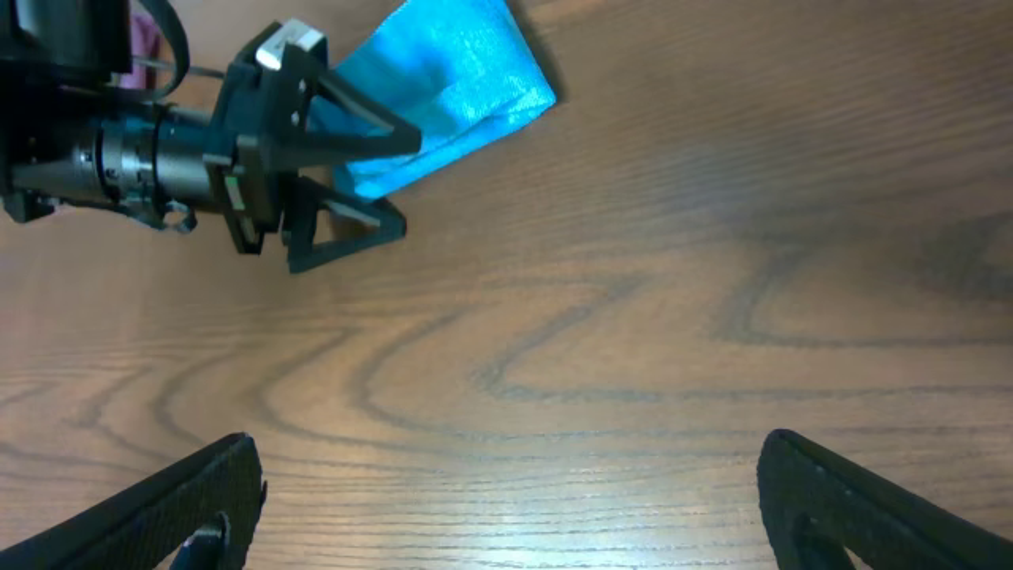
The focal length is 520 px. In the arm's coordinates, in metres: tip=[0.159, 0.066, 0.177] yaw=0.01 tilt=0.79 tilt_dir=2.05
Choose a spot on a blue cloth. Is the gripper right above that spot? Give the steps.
Blue cloth: at (445, 65)
Going straight down, the gripper lands at: (656, 436)
Error right in the picture ≈ -0.110 m
Error up in the picture ≈ 0.227 m
Picture right, in the arm's axes = (cos(yaw), sin(yaw)) = (cos(0.01), sin(0.01)) = (1.000, 0.010)
Picture up, in the arm's axes = (-sin(yaw), cos(yaw)) = (-0.010, 1.000)
Move = error right × picture right + error up × picture up = -0.110 × (1.000, 0.010) + 0.227 × (-0.010, 1.000) = (-0.112, 0.226) m
New position = tip + move = (0.159, 0.066) + (-0.112, 0.226) = (0.047, 0.292) m
Length of the move = √((-0.112)² + 0.226²) = 0.252 m
Lined up (within 0.02 m)? 0.252 ≥ 0.02, so no
